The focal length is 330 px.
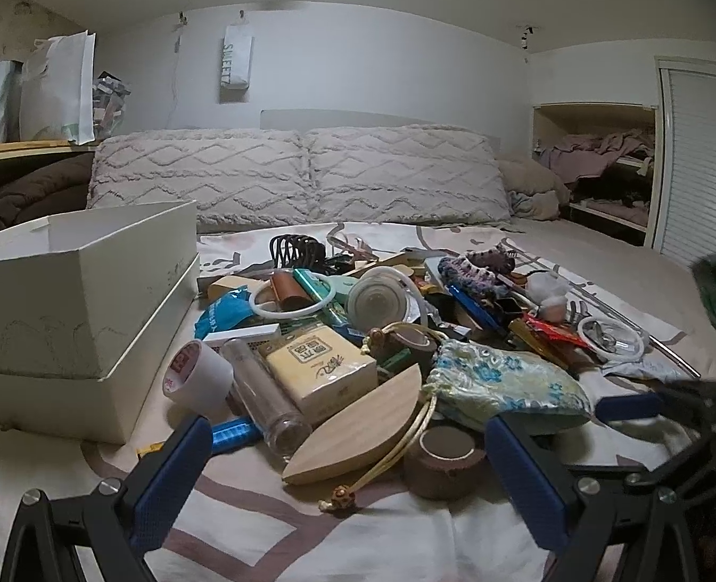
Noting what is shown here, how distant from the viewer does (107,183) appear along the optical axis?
2.154 ft

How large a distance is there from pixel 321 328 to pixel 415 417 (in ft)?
0.320

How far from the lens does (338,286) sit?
12.43 inches

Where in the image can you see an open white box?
(57,299)

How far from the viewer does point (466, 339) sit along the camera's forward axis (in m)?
0.269

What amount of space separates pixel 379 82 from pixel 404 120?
211 millimetres

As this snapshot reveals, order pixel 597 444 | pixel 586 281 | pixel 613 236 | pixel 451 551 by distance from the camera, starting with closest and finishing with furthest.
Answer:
pixel 451 551
pixel 597 444
pixel 586 281
pixel 613 236

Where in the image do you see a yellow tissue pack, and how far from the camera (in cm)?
(320, 368), 18.8 cm

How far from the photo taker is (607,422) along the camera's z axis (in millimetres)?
167

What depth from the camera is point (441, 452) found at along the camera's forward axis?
141 millimetres

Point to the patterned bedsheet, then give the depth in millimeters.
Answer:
(323, 555), 106 millimeters

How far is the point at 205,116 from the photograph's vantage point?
44.65 inches

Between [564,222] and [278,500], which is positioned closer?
[278,500]

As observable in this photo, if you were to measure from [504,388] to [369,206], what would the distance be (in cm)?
78.3

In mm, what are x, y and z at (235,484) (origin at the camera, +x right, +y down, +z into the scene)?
(-62, 97, 136)

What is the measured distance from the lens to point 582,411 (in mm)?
148

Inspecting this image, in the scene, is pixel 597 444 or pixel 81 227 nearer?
pixel 597 444

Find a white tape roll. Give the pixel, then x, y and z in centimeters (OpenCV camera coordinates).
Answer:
(200, 376), at (-9.4, 5.0, 17.5)

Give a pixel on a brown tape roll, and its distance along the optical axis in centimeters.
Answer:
(443, 459), 13.7 centimeters

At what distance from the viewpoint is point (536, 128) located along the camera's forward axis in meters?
1.452

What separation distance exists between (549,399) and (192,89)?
1530 mm

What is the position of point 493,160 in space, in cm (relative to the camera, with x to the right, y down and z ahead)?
(48.7, -47.9, 104.7)

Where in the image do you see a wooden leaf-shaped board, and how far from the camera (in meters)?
(358,429), 0.155 meters
